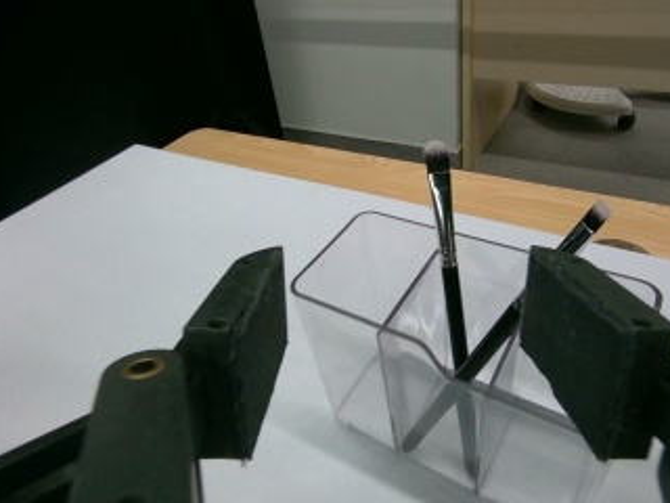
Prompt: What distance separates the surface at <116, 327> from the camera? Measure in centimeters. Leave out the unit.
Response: 33.7

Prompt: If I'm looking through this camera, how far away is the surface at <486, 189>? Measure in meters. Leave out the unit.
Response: 0.423

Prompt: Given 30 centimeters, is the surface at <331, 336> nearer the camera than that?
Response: Yes.

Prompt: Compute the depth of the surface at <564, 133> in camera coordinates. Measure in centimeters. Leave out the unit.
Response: 161.3

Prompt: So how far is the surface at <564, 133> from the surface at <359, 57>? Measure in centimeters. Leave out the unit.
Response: 80.1

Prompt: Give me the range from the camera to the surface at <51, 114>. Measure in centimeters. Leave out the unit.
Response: 121.5

